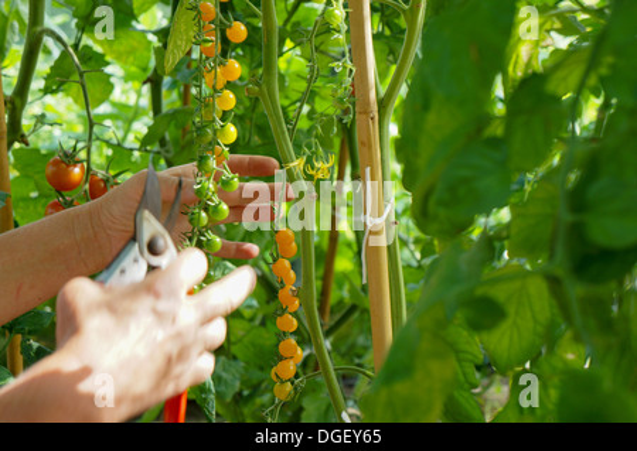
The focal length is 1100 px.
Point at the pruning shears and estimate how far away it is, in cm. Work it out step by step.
Location: (150, 258)
Edge pixels: (150, 161), (167, 422)
Apparent size = √((167 − 150)² + (422 − 161)²) = 262 px
Real size ≈ 17.4 cm
Depth = focal length × real size ÷ apparent size = 1100 × 17.4 ÷ 262 = 73.1 cm
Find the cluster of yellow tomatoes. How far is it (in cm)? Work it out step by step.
Location: (286, 315)
Edge pixels: (285, 400), (286, 229)
Apparent size = √((286 − 285)² + (400 − 229)²) = 171 px
Real size ≈ 13.8 cm
Depth = focal length × real size ÷ apparent size = 1100 × 13.8 ÷ 171 = 88.8 cm
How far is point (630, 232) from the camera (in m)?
0.572
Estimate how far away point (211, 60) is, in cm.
82.6
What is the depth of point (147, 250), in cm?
73.5
